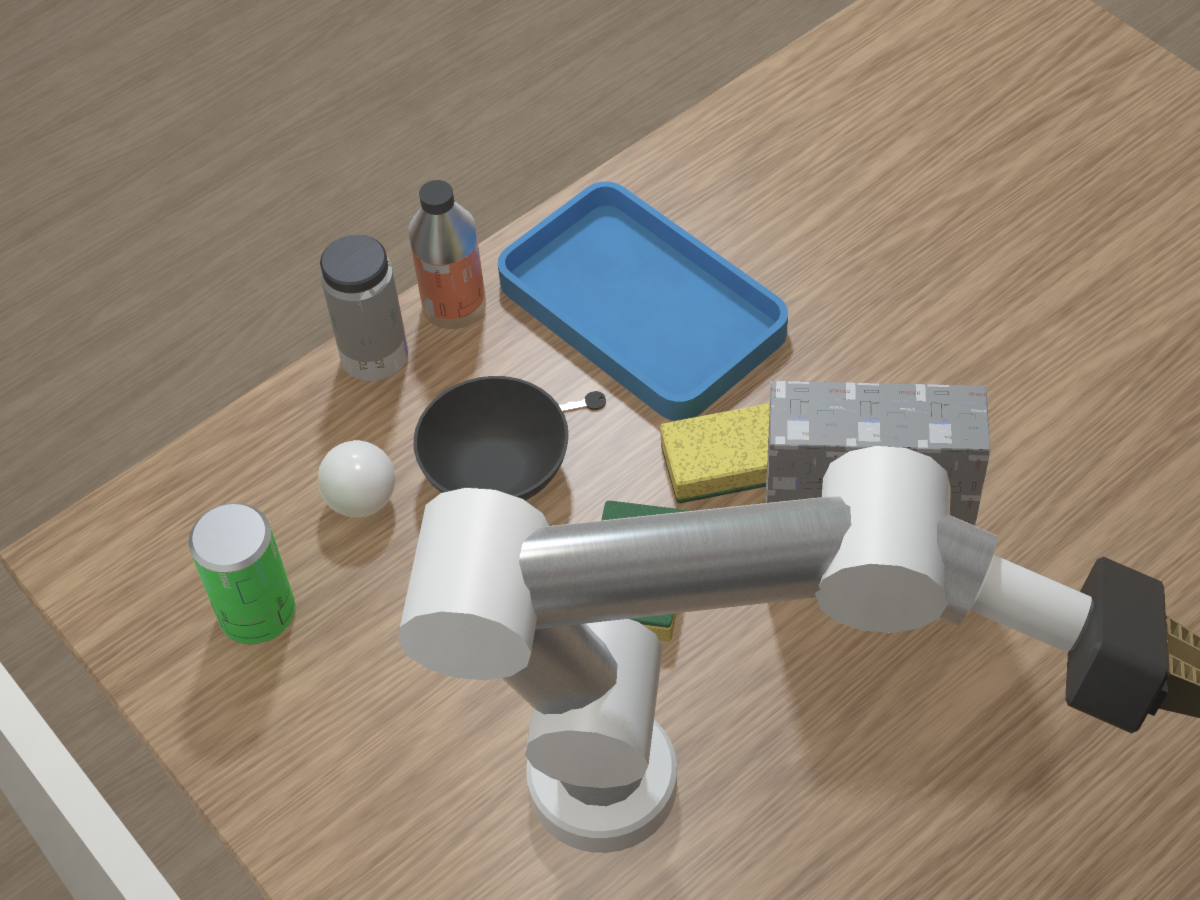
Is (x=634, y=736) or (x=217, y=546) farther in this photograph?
(x=217, y=546)

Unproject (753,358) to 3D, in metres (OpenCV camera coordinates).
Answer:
(0.139, -0.083, 1.764)

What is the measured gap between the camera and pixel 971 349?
178.0cm

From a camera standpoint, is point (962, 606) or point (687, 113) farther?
point (687, 113)

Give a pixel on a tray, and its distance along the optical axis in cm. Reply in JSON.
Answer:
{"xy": [643, 300], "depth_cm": 182.8}

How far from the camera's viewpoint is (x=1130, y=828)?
150.0 cm

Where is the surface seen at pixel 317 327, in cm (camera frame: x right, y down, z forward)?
(-44.3, -19.2, 304.7)

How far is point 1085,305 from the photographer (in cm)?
180.4

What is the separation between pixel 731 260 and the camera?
185.6cm

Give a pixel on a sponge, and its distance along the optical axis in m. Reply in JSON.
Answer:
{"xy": [717, 453], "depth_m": 1.687}

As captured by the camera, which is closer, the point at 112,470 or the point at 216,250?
the point at 112,470

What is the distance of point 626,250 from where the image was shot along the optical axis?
1.865m

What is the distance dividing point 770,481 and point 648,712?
0.223m

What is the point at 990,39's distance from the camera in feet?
6.616

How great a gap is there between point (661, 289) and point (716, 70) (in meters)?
1.595

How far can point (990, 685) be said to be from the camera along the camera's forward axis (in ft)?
5.176

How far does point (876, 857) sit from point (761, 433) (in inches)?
15.41

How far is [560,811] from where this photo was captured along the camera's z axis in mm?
1492

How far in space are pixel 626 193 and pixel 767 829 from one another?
0.659m
